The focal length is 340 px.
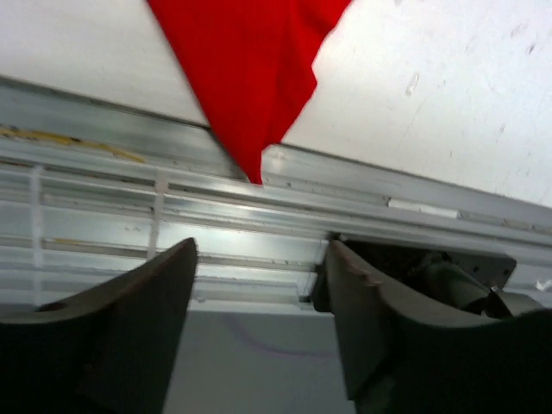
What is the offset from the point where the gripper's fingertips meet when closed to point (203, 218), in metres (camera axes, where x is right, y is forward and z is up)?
(-0.043, 0.082, 0.012)

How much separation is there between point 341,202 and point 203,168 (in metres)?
0.105

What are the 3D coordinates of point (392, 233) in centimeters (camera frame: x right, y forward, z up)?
(9.5, 27.5, -1.7)

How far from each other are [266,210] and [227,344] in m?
0.130

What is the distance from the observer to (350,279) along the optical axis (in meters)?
0.115

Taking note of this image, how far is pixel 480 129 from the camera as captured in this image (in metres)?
0.256

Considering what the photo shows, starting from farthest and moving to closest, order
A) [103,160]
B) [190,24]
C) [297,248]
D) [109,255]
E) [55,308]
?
[297,248], [109,255], [103,160], [190,24], [55,308]

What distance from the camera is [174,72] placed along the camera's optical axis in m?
0.189

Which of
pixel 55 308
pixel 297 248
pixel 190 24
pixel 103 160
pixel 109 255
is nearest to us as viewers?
pixel 55 308

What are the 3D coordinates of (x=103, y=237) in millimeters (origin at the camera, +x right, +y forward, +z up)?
(-113, 219, -17)

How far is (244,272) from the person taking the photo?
0.258 meters

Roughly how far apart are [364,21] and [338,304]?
0.554 ft

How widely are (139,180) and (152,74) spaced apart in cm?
6.4

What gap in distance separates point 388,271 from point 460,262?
0.067 meters

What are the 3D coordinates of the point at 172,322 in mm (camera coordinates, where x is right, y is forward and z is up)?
(-36, 118, -38)

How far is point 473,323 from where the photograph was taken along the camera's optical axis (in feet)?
0.198

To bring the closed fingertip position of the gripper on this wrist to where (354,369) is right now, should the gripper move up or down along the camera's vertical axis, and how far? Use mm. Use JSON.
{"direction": "down", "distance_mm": 34}

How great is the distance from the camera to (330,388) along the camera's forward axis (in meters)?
0.352

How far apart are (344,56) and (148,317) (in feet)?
0.612

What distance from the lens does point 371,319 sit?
0.301 ft

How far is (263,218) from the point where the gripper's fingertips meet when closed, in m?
0.095

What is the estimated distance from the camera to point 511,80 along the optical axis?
0.245 metres

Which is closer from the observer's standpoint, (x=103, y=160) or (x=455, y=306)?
(x=103, y=160)

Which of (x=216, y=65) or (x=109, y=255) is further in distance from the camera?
(x=109, y=255)

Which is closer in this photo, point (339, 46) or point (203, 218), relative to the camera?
point (339, 46)

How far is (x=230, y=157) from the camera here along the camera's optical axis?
220 millimetres

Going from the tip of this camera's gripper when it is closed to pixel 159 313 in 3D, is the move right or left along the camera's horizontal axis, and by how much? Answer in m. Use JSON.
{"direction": "left", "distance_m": 0.030}
